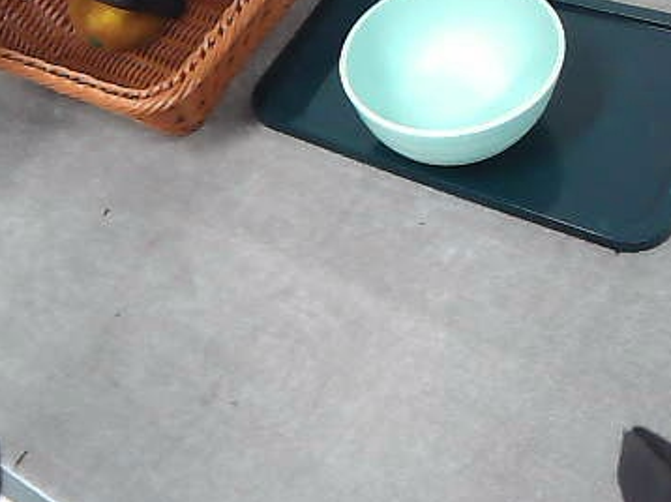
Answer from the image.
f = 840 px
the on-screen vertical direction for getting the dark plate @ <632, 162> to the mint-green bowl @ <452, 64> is up
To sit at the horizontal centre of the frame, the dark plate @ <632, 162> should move left.
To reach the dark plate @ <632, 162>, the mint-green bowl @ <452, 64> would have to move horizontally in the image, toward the right.
